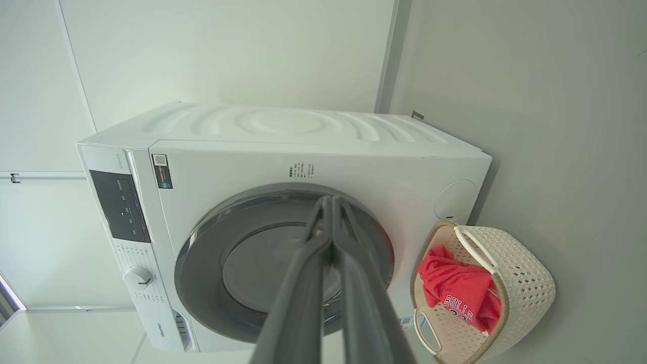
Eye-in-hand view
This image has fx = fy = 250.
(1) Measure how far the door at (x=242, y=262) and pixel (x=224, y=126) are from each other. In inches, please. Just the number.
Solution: 11.8
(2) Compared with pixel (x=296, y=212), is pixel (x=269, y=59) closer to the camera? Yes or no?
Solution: No.
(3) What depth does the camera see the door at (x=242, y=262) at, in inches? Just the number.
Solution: 21.5
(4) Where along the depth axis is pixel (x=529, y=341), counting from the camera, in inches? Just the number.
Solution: 17.5
